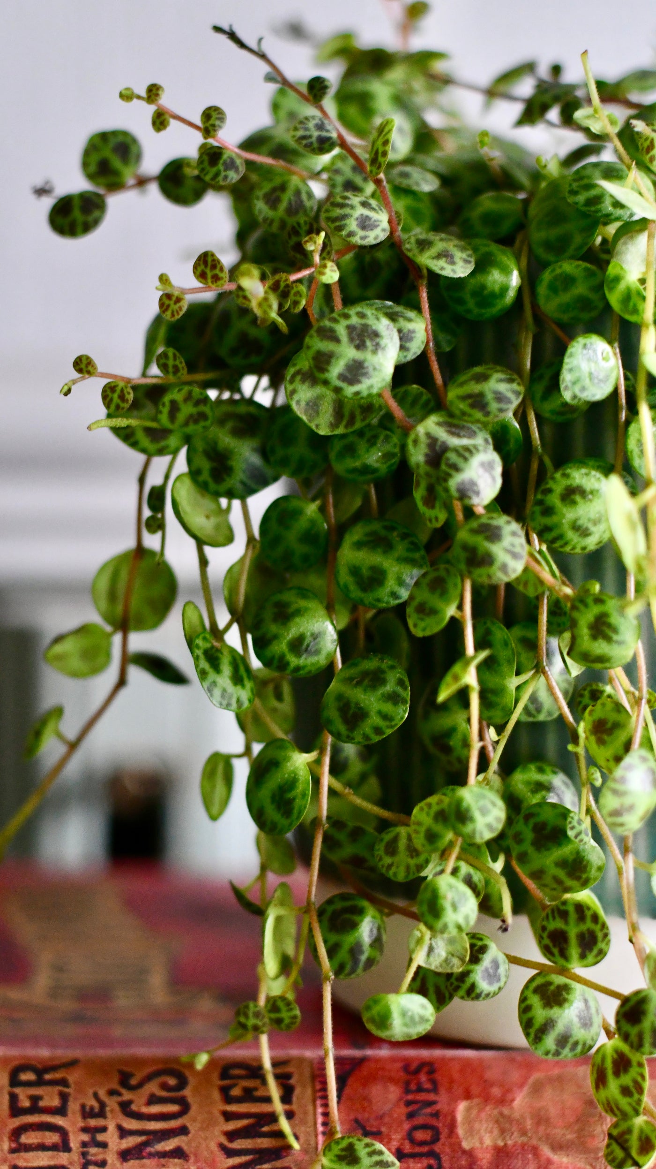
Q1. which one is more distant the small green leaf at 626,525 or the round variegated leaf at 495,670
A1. the round variegated leaf

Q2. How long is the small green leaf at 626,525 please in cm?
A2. 1.0 cm

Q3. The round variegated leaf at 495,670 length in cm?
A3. 1.3 cm

